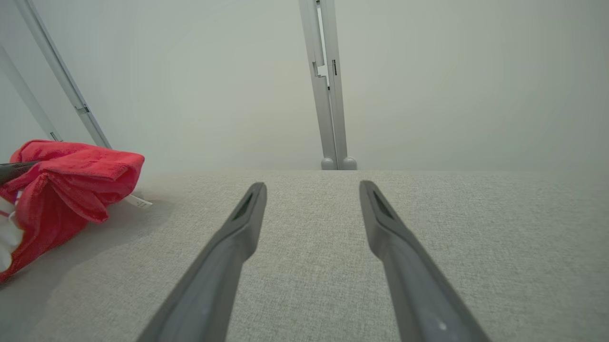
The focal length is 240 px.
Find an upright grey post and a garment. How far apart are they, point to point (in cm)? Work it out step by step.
Upright grey post: pixel (328, 95), depth ~ 60.5 cm
Garment: pixel (66, 175), depth ~ 25.5 cm
Offset in the image plane ~ 38.7 cm
Depth offset = 60.5 - 25.5 = 35.0 cm
Total distance = sqrt(offset in the image plane**2 + depth offset**2) = sqrt(38.7**2 + 35.0**2) = 52.2 cm
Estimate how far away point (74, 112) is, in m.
0.935
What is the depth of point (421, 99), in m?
0.535
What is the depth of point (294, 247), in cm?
23.3
